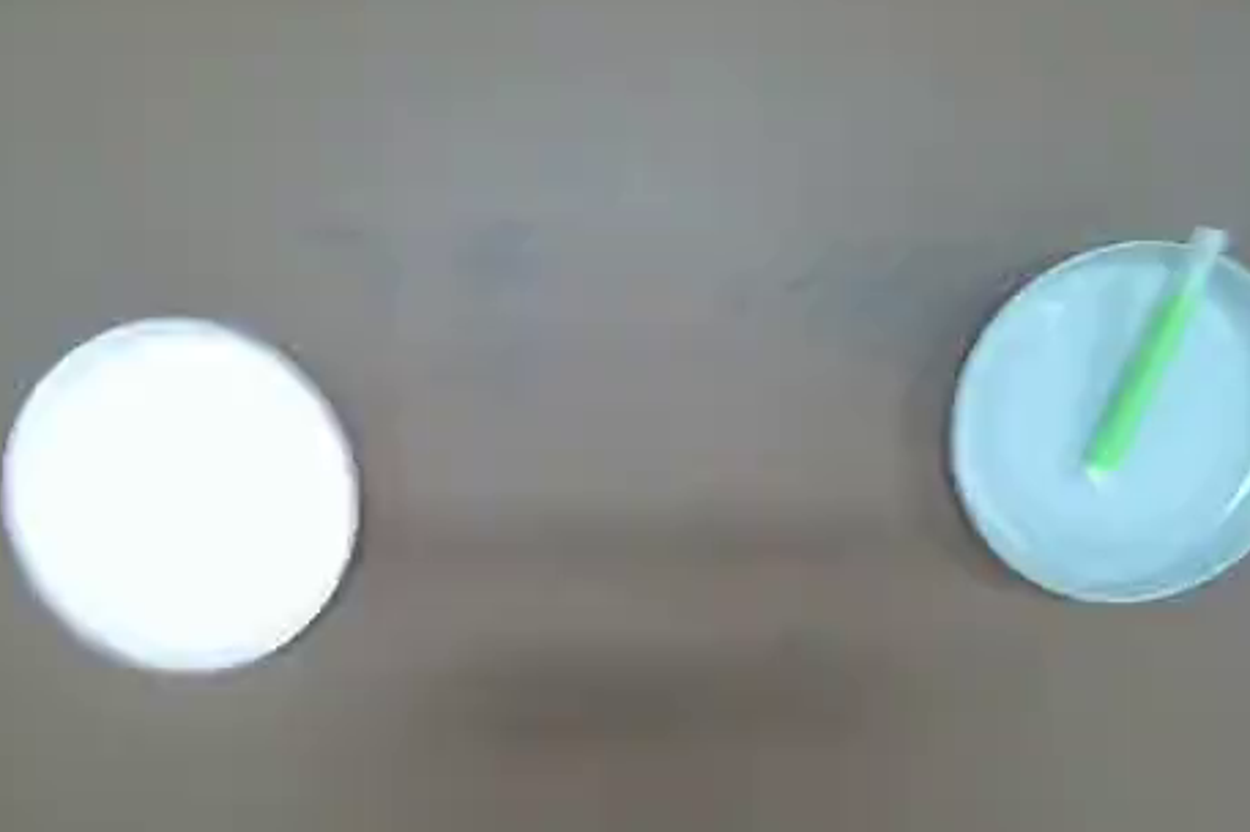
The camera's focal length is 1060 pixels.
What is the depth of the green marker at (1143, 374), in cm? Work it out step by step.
Physical size ≈ 13.3 cm
Opposite edges: (1094, 476), (1213, 230)
Size in pixels = √((1213 − 1094)² + (476 − 230)²) = 273 px
Distance from the camera = focal length × physical size / size in pixels = 1060 × 13.3 / 273 = 51.6 cm
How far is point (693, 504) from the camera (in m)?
0.569
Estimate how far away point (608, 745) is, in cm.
59.0
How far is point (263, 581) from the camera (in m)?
0.565
